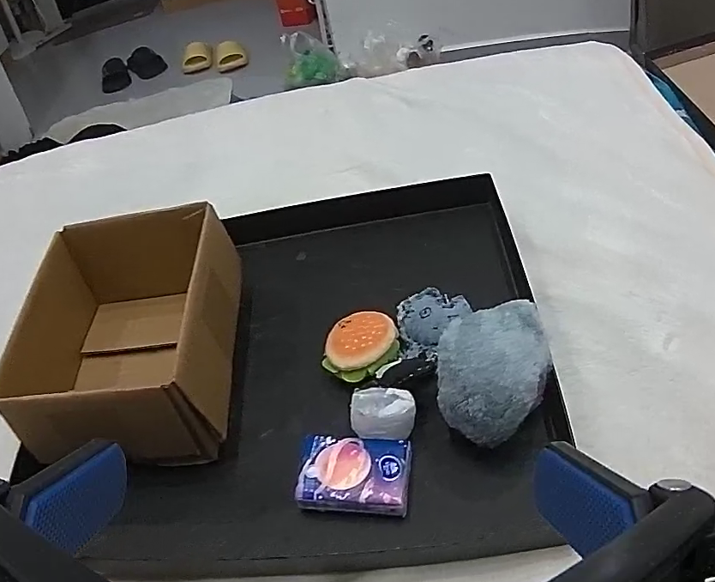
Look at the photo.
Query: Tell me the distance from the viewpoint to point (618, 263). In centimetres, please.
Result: 50.5 centimetres
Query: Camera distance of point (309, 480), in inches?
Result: 15.4 inches
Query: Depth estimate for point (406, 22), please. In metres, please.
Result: 1.642 metres
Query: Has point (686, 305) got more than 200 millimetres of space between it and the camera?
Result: Yep
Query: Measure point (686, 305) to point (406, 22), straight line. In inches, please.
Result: 55.2 inches
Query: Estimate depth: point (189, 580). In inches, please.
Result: 15.0 inches
